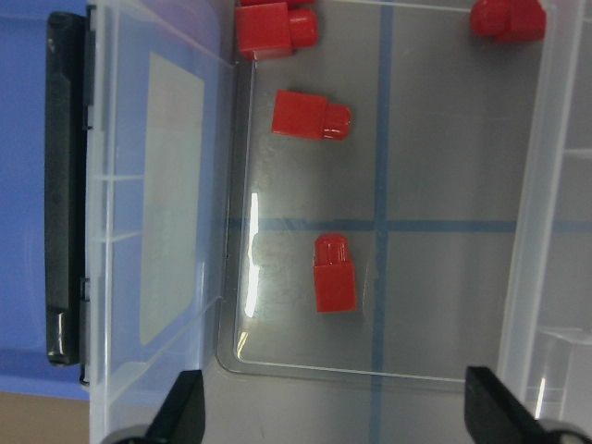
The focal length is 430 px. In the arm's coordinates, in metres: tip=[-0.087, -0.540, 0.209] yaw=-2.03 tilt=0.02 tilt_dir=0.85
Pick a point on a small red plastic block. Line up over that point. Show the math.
Small red plastic block: at (334, 265)
Spot straight below the gripper: (320, 274)
Error right in the image ≈ 0.011 m
Error up in the image ≈ 0.008 m
Image right, in the arm's axes = (cos(yaw), sin(yaw)) = (cos(-2.03), sin(-2.03)) = (-0.443, -0.896)
Image up, in the arm's axes = (-sin(yaw), cos(yaw)) = (0.896, -0.443)
Move = error right × image right + error up × image up = 0.011 × (-0.443, -0.896) + 0.008 × (0.896, -0.443) = (0.002, -0.013) m
Goal = tip + move = (-0.087, -0.540) + (0.002, -0.013) = (-0.085, -0.553) m
Distance to move = √(0.002² + (-0.013)²) = 0.013 m
Already lined up (within 0.02 m)? 0.013 < 0.02, so yes
